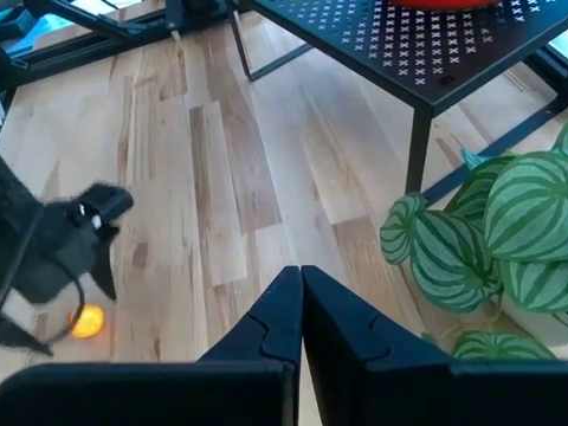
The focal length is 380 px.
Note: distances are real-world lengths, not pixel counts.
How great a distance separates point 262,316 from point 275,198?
33.8 centimetres

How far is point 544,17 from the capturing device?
0.927 feet

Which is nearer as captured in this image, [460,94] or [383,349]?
[383,349]

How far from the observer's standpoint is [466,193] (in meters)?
0.264

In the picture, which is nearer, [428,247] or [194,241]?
[428,247]

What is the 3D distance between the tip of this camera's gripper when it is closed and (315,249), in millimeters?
256

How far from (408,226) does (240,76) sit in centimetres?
37.8

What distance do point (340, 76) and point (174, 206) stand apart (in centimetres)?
27.5

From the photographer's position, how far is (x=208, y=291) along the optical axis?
359 millimetres

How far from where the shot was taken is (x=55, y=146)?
21.39 inches

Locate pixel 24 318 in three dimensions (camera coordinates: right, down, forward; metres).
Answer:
(-0.265, 0.108, 0.379)

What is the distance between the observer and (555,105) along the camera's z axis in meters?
0.410

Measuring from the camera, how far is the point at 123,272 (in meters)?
0.390

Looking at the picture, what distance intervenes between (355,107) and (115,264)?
329mm

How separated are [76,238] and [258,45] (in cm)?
44.8

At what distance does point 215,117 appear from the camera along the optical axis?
1.671 feet

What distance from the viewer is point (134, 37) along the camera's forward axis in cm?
65.9

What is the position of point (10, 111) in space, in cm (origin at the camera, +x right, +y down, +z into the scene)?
(-46.2, -17.1, 62.6)

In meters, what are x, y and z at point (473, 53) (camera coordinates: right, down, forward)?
(0.133, -0.112, 0.273)

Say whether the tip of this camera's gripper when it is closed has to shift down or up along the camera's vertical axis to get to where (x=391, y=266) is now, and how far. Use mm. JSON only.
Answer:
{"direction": "down", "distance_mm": 29}

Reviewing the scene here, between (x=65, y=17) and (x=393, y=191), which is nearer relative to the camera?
(x=393, y=191)

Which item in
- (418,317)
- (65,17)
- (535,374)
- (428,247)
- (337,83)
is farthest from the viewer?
(65,17)

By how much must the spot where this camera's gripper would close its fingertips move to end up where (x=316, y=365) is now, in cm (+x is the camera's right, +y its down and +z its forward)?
(0.1, 1.5, -2.4)

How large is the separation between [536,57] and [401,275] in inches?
12.31

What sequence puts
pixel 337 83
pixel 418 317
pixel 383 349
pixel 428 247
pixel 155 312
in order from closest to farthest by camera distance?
pixel 383 349 < pixel 428 247 < pixel 418 317 < pixel 155 312 < pixel 337 83

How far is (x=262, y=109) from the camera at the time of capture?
50.1cm

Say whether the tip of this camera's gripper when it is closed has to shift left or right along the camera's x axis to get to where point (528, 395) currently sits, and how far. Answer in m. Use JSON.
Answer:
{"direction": "right", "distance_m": 0.016}
